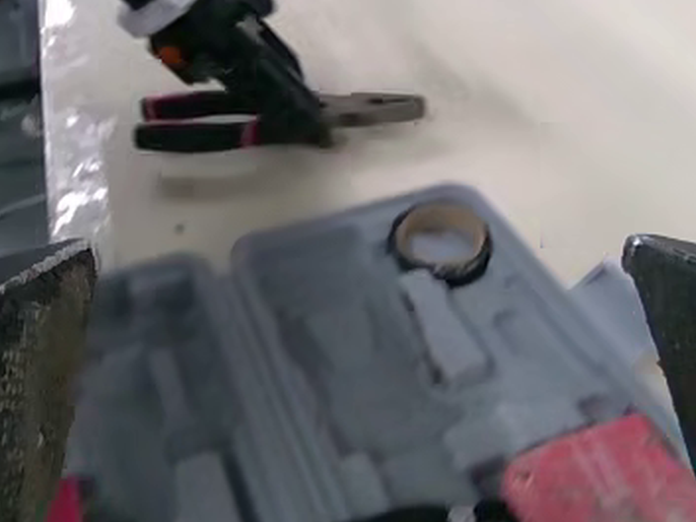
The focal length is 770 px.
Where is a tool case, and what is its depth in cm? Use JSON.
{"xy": [273, 402], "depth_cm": 27.7}
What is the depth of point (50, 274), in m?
0.09
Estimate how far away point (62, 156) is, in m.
0.42
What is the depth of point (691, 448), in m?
0.09
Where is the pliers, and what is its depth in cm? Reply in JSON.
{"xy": [172, 129], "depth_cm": 40.0}
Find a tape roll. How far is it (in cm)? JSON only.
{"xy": [452, 217], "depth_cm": 34.7}
